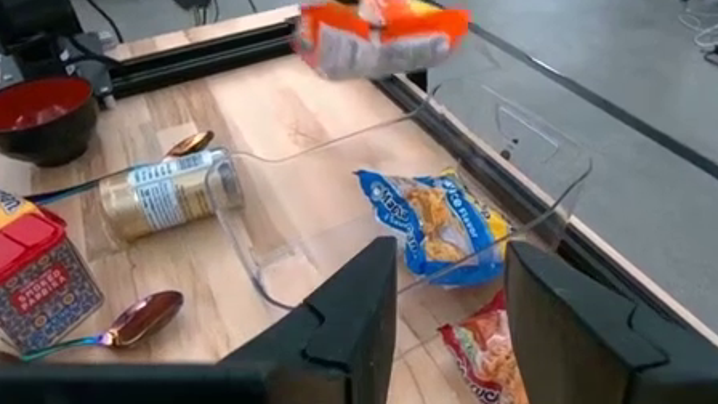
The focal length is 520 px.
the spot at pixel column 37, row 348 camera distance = 40.9 cm
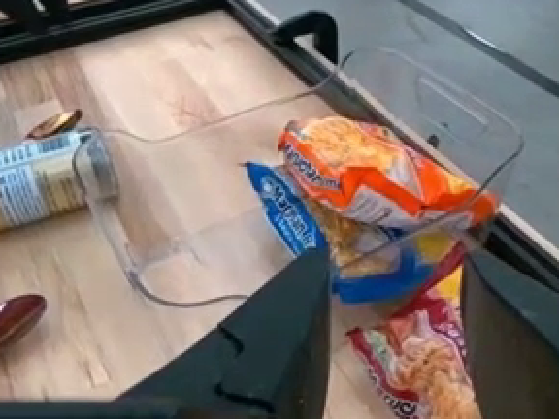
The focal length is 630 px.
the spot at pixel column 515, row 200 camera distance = 174.7 cm
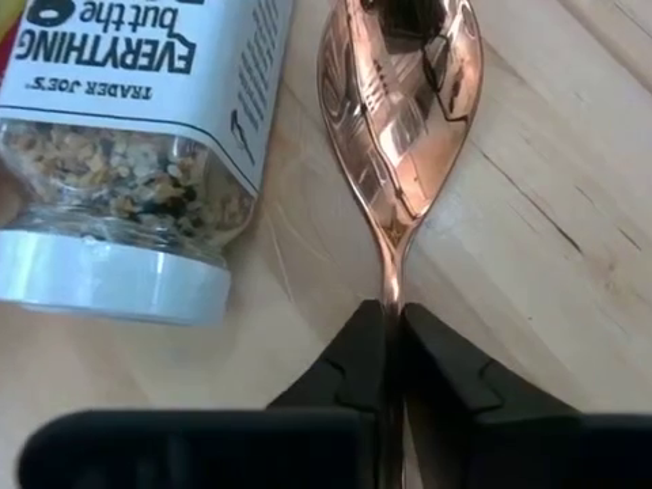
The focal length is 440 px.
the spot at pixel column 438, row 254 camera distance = 10.5 cm
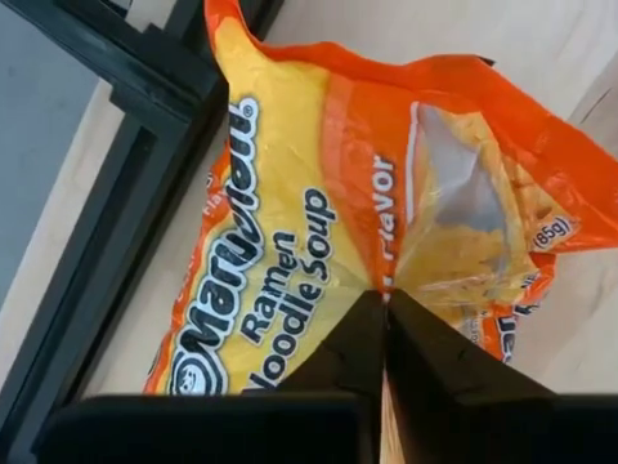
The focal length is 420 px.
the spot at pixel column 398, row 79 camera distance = 9.3 cm
